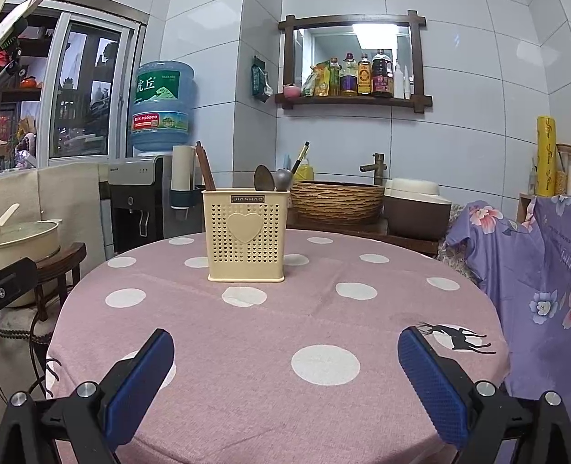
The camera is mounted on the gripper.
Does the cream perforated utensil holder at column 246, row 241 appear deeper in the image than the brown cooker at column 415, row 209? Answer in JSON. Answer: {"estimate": false}
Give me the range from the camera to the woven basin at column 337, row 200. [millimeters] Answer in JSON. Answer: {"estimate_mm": 954}
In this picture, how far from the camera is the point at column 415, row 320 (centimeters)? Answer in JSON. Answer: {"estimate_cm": 35.2}
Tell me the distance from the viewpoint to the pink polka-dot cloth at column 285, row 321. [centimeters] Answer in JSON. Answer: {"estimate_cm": 35.2}
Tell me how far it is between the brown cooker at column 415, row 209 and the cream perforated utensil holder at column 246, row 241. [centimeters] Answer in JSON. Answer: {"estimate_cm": 57.8}
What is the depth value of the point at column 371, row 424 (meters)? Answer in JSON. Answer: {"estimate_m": 0.181}
